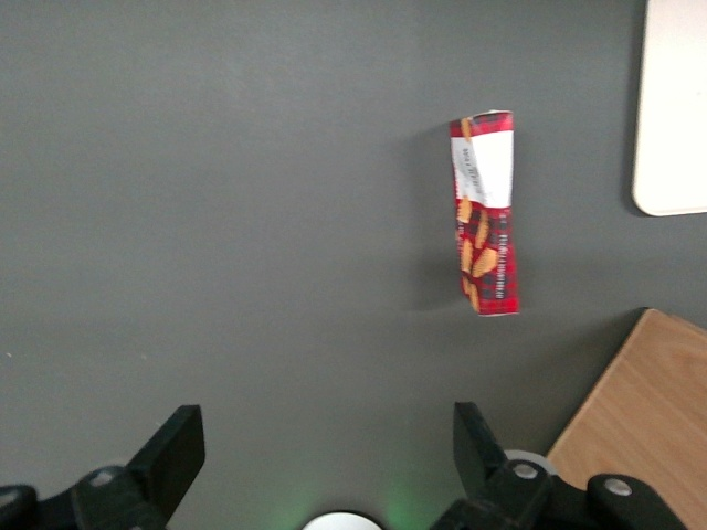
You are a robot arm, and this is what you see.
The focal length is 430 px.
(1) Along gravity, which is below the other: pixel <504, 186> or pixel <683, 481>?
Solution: pixel <504, 186>
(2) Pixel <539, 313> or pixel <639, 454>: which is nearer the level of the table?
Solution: pixel <539, 313>
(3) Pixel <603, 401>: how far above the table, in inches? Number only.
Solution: 1.4
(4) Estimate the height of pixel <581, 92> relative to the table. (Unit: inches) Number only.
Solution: 0.0
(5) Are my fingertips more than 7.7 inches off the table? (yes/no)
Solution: Yes
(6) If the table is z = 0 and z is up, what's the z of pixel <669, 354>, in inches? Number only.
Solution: 3.1
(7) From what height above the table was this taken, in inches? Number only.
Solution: 21.3
